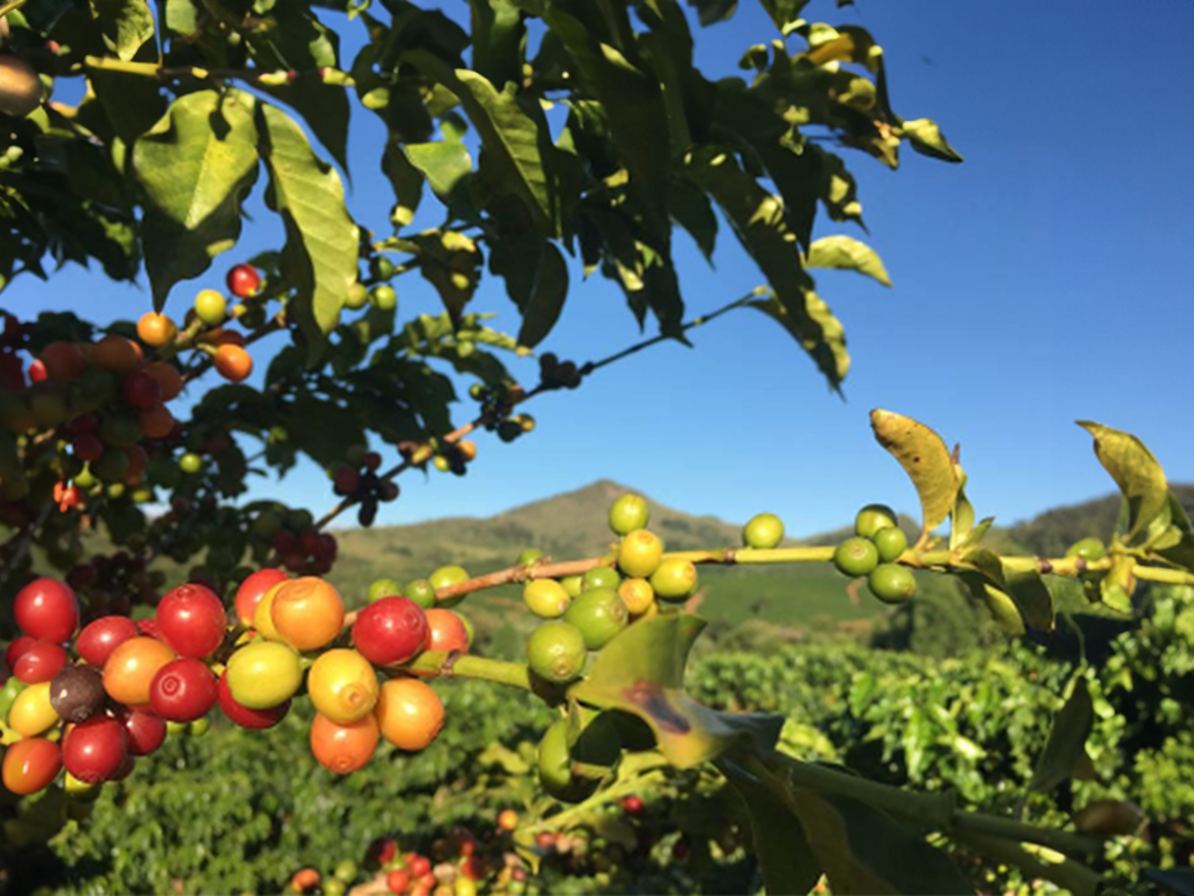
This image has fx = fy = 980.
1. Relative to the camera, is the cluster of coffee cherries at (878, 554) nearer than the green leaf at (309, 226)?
Yes
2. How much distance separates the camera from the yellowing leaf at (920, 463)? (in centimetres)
~25.7 centimetres
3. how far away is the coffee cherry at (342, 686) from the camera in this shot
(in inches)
~8.3 inches
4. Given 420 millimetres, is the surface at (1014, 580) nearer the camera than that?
Yes
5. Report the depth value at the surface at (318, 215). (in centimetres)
~35.1 centimetres
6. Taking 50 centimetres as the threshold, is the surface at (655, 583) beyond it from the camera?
No
